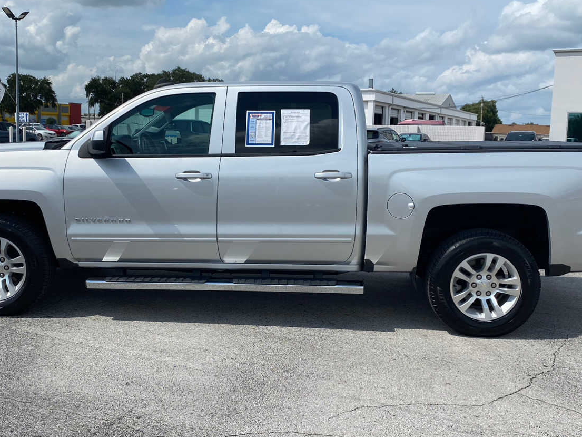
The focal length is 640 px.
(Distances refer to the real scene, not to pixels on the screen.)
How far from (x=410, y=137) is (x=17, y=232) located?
27.4m

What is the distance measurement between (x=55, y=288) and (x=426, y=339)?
3.65 m

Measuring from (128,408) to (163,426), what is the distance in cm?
33

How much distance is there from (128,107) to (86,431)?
274 centimetres

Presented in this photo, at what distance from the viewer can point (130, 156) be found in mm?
5187

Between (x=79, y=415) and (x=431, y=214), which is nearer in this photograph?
(x=79, y=415)

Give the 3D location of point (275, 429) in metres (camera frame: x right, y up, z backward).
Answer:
(-0.09, -1.16, -3.53)

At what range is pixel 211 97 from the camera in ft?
17.2

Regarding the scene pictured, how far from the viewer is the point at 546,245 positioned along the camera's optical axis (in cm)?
532

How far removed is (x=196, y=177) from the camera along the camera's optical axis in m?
5.08

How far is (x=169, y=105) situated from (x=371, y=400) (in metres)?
2.84

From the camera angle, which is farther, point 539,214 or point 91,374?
point 539,214

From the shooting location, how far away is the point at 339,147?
512cm

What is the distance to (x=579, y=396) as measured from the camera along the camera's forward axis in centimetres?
411

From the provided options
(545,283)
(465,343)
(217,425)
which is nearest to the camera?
(217,425)

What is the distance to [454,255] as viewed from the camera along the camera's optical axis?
5.02m

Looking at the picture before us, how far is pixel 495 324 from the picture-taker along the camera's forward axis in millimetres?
5106

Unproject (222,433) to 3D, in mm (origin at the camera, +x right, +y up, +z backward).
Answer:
(-372, -1162, -3477)

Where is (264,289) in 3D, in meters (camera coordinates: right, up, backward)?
(-0.21, -0.56, -5.05)

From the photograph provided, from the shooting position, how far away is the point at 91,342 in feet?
15.8

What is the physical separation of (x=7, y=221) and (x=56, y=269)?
2.52ft

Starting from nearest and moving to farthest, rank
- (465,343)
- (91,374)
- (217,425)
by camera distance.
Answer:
(217,425)
(91,374)
(465,343)

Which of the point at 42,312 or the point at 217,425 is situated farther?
the point at 42,312
